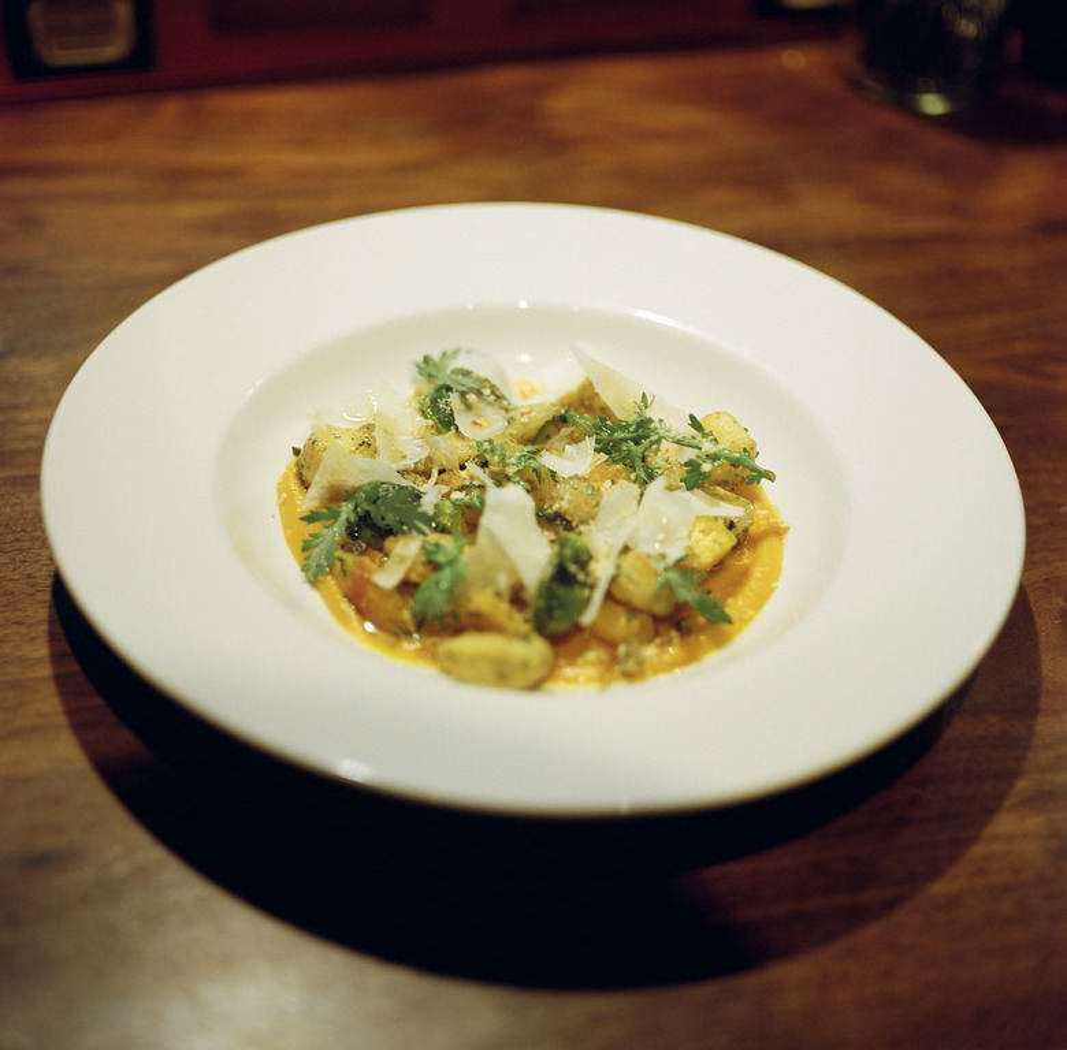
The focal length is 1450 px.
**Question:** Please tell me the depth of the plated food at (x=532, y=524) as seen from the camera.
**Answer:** 0.393 m

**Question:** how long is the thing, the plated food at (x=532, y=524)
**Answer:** 0.143 m

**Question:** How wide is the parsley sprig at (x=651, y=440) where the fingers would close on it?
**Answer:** 0.026 m

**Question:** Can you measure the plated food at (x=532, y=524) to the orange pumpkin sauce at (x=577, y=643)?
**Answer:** 0.035 m

